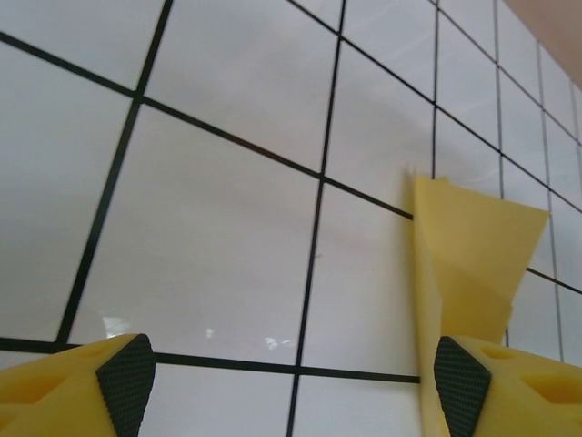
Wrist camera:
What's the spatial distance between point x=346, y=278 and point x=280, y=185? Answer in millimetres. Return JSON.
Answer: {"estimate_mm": 62}
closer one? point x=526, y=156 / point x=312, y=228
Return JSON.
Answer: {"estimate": "point x=312, y=228"}
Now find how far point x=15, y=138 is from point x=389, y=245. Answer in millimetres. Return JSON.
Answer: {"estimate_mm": 190}
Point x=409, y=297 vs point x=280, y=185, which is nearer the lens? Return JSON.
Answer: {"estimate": "point x=280, y=185"}
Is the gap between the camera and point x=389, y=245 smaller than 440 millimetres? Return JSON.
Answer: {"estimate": true}
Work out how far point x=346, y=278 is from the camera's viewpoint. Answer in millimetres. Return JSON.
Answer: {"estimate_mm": 197}
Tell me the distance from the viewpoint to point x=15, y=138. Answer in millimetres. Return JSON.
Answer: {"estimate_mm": 123}
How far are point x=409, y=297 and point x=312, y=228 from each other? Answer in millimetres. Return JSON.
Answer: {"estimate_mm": 84}
